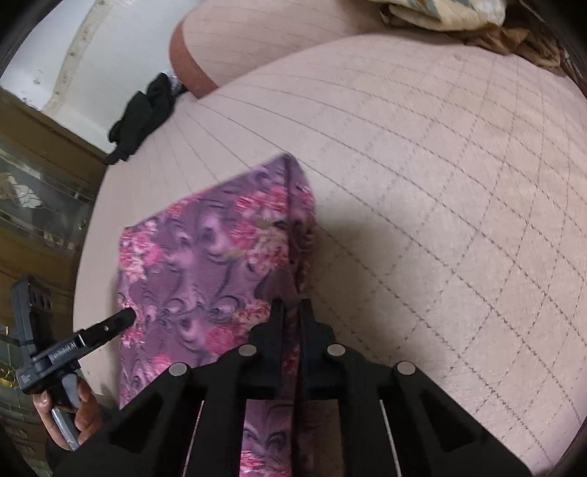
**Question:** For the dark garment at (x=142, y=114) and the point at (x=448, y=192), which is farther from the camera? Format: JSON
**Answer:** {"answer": "dark garment at (x=142, y=114)"}

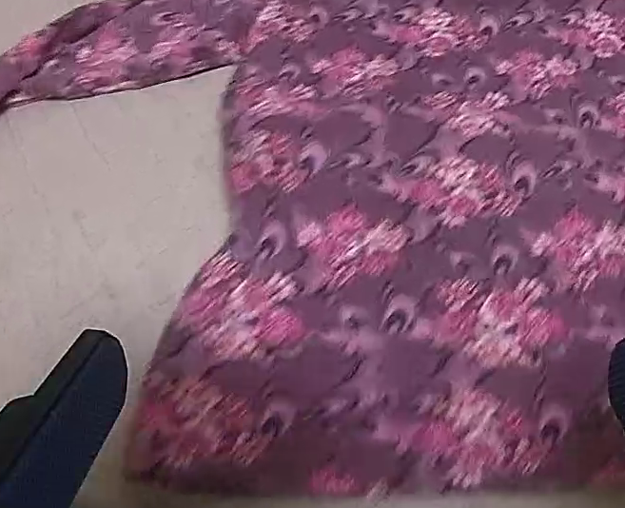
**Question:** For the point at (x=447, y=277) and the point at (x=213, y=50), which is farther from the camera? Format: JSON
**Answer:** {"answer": "point at (x=213, y=50)"}

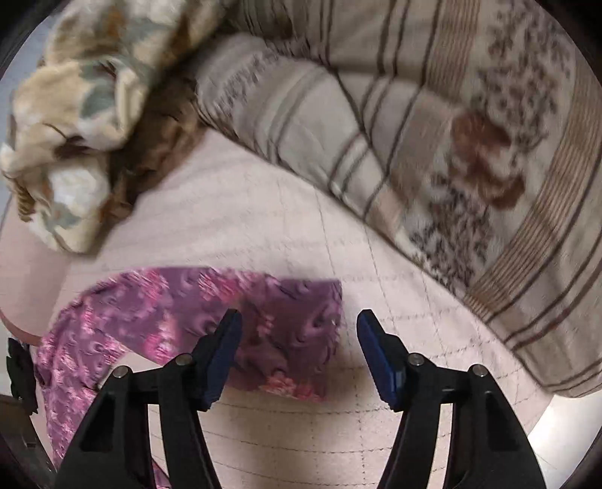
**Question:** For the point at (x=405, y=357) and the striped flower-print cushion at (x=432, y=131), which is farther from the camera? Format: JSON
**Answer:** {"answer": "striped flower-print cushion at (x=432, y=131)"}

